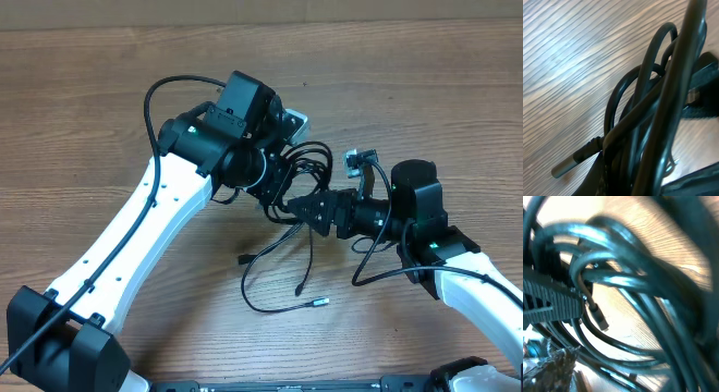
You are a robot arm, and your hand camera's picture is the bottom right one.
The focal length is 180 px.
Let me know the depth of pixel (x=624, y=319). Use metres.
around 0.408 m

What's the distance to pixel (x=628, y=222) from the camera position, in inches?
around 22.1 in

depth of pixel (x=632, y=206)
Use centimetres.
around 57.0 cm

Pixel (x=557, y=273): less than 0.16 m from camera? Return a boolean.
true

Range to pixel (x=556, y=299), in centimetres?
around 9.1 cm

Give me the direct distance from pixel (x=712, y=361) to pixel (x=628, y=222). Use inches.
around 21.7 in

